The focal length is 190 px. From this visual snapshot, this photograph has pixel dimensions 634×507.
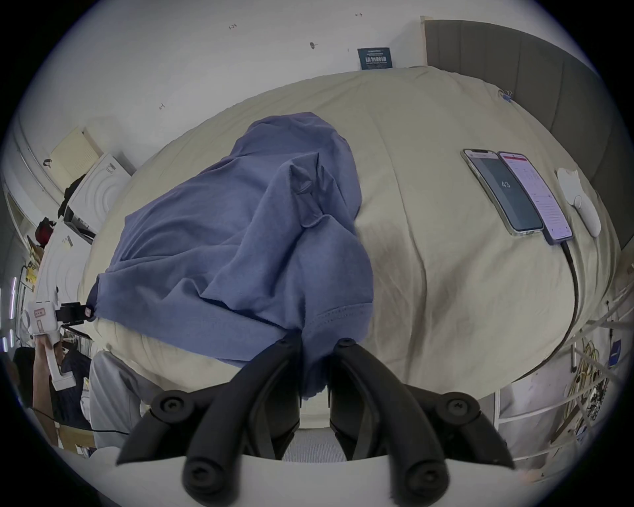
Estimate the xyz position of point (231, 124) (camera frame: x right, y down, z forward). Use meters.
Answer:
(-0.264, -0.399, 0.448)

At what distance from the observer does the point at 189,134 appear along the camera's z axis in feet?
2.159

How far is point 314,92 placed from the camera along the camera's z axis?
413 mm

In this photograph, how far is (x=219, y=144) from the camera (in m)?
0.371

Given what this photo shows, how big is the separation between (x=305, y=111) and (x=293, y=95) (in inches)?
8.63

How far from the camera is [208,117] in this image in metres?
0.790

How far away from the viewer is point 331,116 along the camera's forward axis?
0.297 m

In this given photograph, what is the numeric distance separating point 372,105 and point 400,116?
76 mm

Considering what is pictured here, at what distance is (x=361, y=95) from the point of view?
331mm

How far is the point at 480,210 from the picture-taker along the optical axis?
0.150m

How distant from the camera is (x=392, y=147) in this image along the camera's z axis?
219 millimetres

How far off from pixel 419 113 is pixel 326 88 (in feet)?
1.084

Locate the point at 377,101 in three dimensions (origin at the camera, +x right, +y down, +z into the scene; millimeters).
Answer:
(128, -319, 295)

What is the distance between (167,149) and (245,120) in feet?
2.231

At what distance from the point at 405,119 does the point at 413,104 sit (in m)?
0.091

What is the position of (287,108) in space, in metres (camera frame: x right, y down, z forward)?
(-0.077, -0.373, 0.382)

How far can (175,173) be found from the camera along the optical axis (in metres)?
0.380
